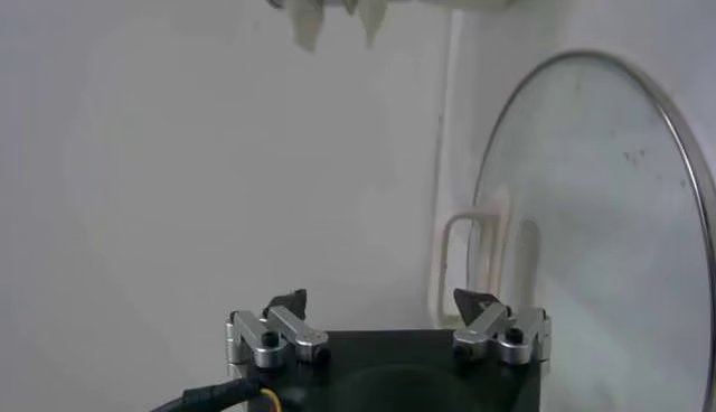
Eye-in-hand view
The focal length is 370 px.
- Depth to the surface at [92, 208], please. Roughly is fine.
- 0.67 m
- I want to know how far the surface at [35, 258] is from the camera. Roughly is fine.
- 0.69 m
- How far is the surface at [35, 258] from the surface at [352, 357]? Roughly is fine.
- 0.81 m
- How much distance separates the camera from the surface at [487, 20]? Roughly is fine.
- 0.41 m
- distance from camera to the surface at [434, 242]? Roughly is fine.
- 0.63 m
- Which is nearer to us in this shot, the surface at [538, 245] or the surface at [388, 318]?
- the surface at [538, 245]
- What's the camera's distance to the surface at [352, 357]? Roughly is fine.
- 0.16 m
